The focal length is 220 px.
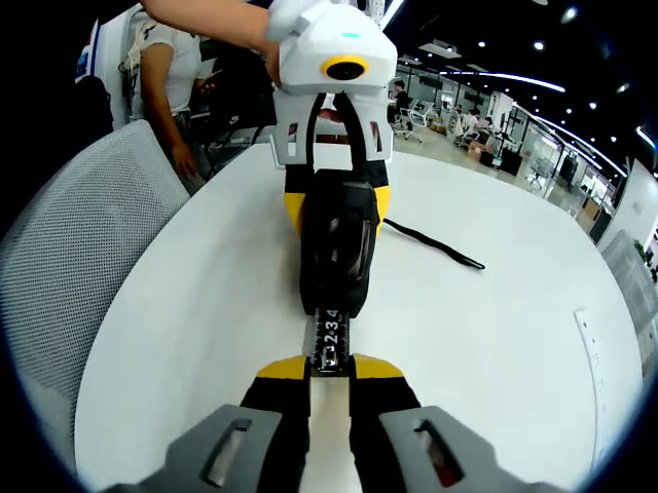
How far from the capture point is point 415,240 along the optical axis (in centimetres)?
22.9

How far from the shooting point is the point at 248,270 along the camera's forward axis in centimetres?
18.4

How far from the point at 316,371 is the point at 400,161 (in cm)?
42.7

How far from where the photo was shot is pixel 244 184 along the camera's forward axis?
0.983 feet

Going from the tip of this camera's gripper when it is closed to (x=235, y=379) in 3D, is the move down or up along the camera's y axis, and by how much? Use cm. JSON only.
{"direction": "down", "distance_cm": 2.2}

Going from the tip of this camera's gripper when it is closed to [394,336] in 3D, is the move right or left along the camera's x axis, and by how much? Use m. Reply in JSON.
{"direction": "right", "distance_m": 0.042}

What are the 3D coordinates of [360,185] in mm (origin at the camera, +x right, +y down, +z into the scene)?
(17, -40, 125)

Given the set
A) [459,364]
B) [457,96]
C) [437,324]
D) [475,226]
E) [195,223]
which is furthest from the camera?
[457,96]

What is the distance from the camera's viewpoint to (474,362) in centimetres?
13.0

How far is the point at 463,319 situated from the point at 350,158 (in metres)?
0.35

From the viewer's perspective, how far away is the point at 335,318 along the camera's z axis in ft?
0.45

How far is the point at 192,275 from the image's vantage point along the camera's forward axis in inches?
6.81

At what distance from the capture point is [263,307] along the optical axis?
0.16 meters

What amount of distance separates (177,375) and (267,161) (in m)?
0.37

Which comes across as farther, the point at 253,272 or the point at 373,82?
the point at 253,272

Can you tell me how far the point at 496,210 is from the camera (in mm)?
315

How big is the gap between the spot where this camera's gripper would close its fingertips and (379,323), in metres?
0.04

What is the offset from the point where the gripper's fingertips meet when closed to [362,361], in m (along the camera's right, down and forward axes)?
(0.011, -0.010, -0.030)

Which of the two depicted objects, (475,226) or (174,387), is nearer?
(174,387)

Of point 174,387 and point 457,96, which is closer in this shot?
point 174,387

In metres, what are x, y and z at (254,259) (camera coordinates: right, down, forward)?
(-0.072, 0.006, 0.194)

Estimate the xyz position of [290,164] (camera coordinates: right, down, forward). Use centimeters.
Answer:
(-3.1, -6.6, 15.2)

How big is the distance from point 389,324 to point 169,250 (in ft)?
0.77

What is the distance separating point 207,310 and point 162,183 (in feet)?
0.72

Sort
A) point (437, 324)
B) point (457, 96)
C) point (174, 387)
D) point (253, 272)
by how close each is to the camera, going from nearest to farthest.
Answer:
point (174, 387) < point (437, 324) < point (253, 272) < point (457, 96)

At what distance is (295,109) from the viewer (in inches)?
5.16

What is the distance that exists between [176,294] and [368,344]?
6.59 inches
